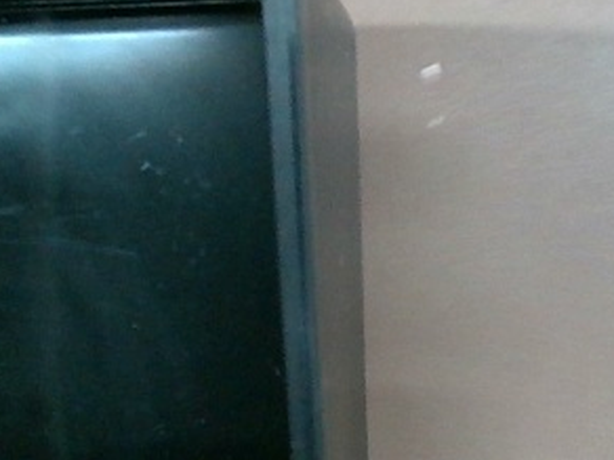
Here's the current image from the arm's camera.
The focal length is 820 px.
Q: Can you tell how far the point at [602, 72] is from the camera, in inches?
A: Around 8.6 inches
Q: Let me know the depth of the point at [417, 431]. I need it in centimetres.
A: Around 23.9 centimetres
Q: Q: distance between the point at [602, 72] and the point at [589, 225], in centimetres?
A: Around 4.3 centimetres
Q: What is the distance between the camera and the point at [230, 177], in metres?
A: Around 0.207 metres
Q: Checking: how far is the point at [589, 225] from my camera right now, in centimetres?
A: Around 22.6 centimetres
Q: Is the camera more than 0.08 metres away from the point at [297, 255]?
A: Yes
